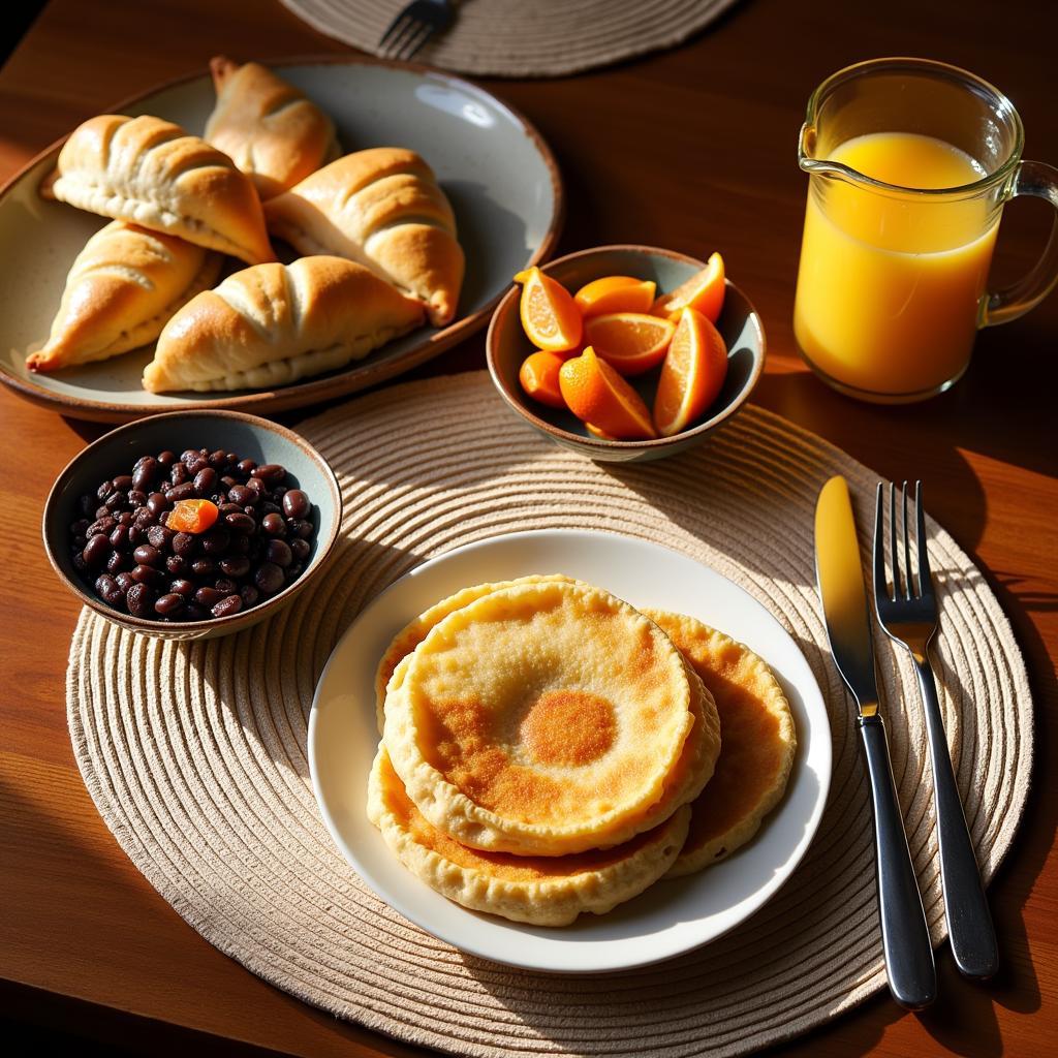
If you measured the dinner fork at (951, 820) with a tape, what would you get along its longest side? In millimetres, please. 189 millimeters
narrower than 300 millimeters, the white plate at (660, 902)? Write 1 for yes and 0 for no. 1
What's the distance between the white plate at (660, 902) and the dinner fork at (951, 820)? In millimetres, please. 115 millimeters
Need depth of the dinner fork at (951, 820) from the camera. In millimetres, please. 703 millimeters
